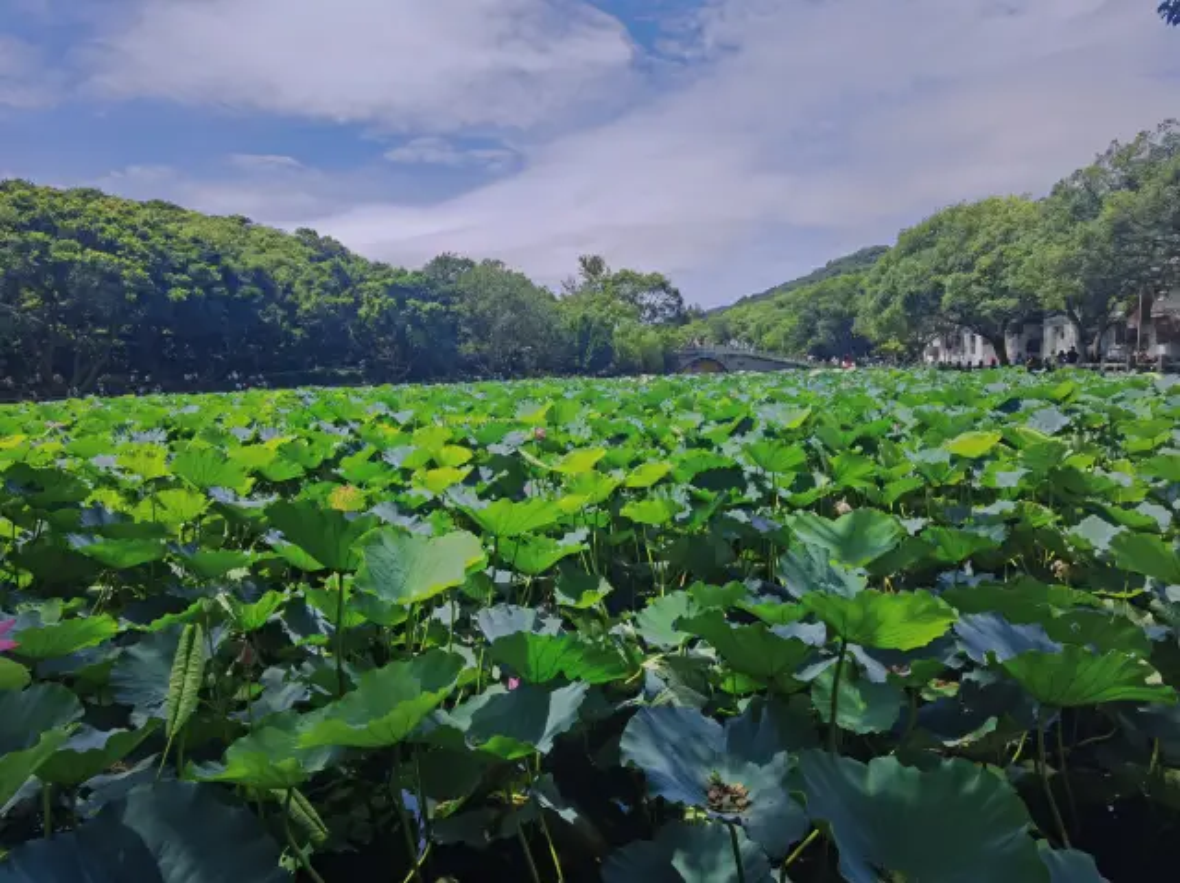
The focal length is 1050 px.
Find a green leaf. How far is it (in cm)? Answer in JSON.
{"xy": [1086, 677], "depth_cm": 260.5}
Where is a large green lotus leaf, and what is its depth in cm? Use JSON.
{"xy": [708, 764], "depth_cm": 259.9}
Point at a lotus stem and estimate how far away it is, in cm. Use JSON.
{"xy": [1046, 782], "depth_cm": 263.8}
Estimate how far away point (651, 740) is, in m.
2.600
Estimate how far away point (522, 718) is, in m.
2.608
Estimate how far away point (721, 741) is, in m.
2.606
